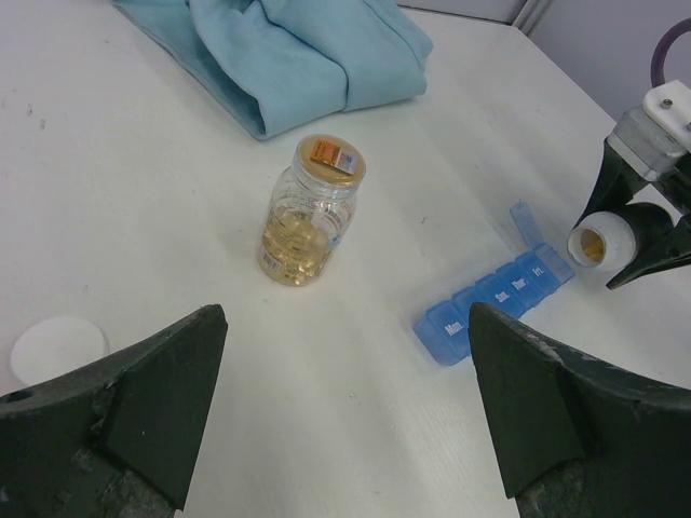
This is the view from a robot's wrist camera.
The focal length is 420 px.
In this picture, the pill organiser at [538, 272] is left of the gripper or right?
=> Right
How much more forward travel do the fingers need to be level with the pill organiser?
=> ~5.1 inches
